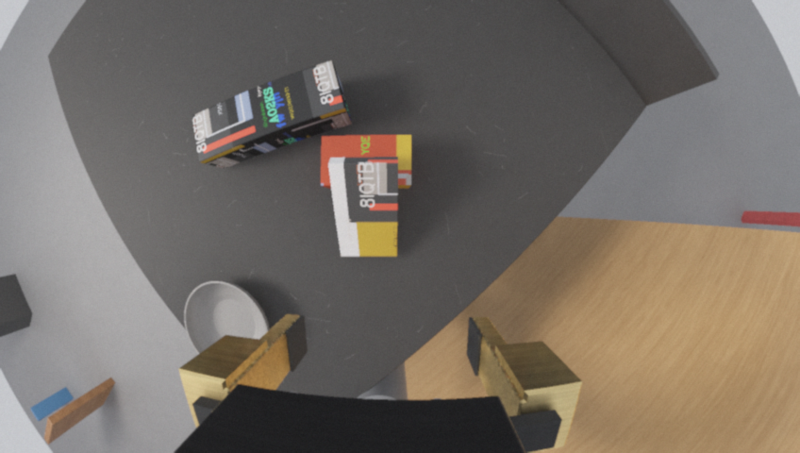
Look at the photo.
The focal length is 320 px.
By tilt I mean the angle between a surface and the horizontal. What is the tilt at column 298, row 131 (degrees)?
90
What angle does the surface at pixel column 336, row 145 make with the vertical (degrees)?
90
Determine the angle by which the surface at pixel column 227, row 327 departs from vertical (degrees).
90
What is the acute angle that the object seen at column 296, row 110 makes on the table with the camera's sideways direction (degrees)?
16
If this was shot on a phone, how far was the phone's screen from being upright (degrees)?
87
